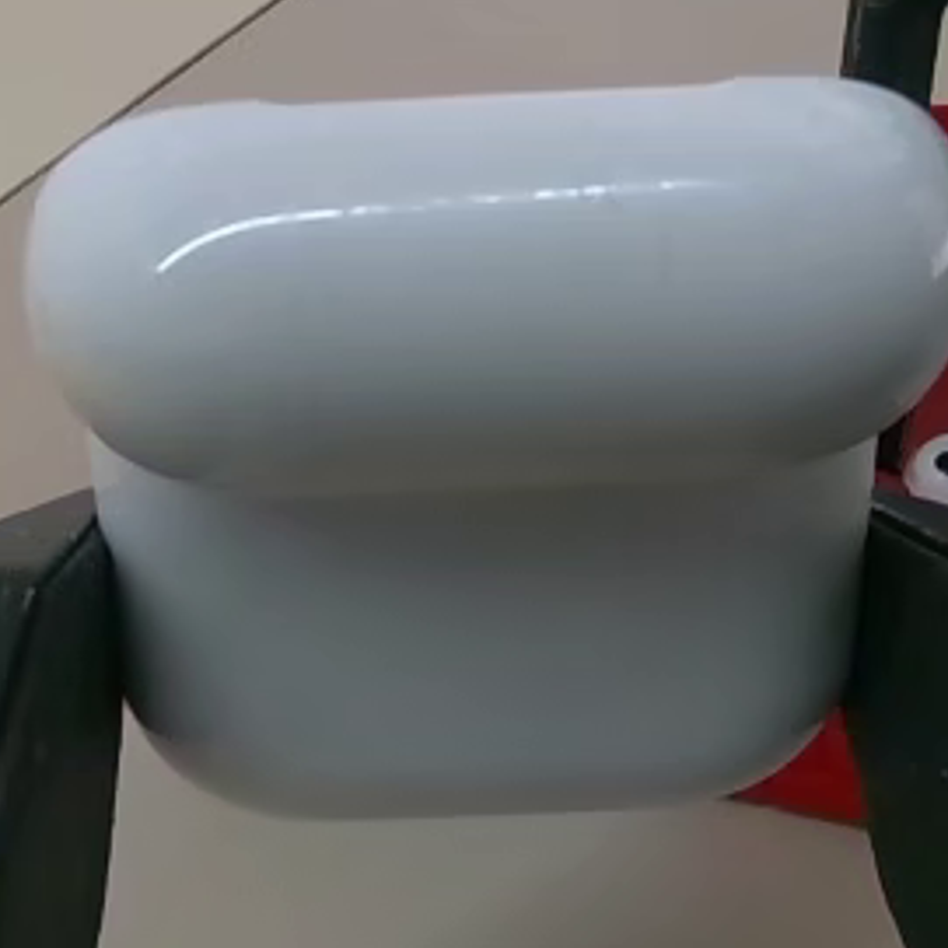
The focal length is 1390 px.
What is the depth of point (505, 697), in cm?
8.8
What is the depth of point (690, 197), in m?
0.072
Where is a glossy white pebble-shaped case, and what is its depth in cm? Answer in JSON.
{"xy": [487, 404], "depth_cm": 7.3}
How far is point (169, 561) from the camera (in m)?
0.087
